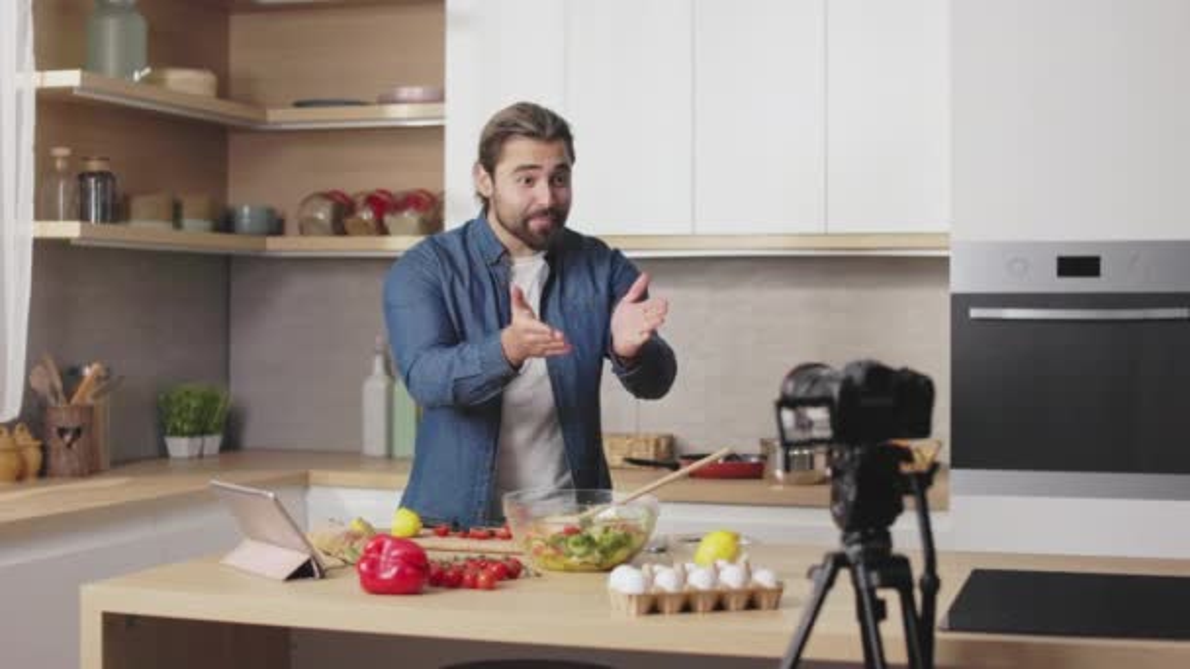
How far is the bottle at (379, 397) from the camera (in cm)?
485.2
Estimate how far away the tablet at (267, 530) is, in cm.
260.7
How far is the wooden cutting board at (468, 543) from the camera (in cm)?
285.2
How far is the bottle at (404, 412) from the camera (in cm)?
480.1
